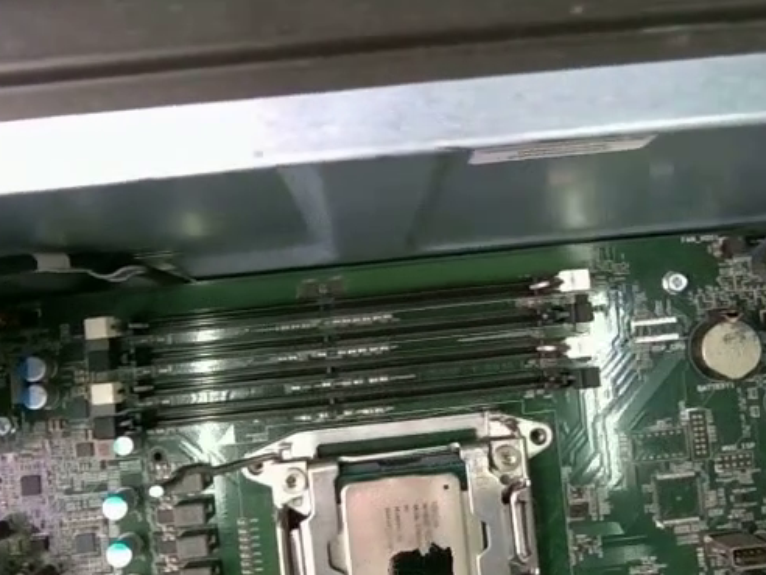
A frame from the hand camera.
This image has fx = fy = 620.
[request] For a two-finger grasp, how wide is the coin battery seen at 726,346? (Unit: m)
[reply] around 0.023m
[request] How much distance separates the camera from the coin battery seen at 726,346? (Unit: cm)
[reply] around 20.3cm
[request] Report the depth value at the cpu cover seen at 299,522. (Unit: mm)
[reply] around 201mm
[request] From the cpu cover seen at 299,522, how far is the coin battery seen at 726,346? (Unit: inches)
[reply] around 6.0in
